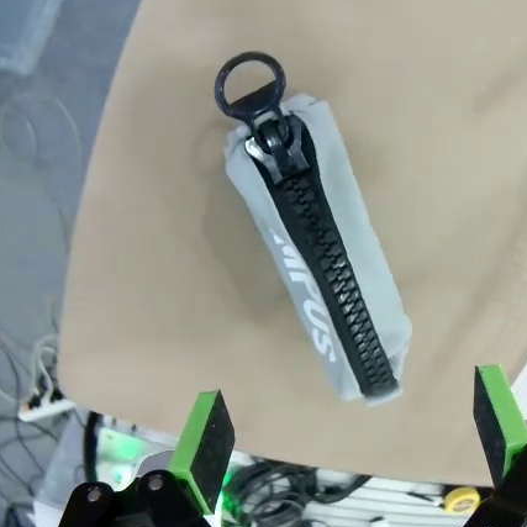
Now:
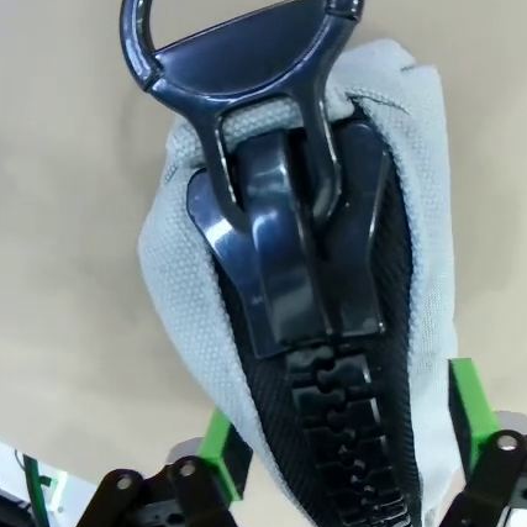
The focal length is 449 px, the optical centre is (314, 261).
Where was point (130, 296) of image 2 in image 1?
[199, 246]
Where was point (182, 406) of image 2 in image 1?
[231, 324]
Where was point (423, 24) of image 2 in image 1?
[320, 85]
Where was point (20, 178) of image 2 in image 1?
[138, 185]
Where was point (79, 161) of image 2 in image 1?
[173, 171]
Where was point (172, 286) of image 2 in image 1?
[242, 175]
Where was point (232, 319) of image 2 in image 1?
[263, 179]
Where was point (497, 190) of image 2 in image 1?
[374, 153]
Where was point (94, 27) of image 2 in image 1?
[178, 106]
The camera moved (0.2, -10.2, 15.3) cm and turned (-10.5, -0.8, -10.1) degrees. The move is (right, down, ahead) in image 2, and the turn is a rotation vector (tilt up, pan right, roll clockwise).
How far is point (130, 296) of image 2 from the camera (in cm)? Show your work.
Match in image 1: (199, 246)
Lens distortion: too large to triangulate
Estimated depth ≈ 17.4 cm
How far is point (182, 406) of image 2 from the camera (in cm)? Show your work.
Match in image 1: (231, 324)
Lens distortion: too large to triangulate
Estimated depth ≈ 21.5 cm
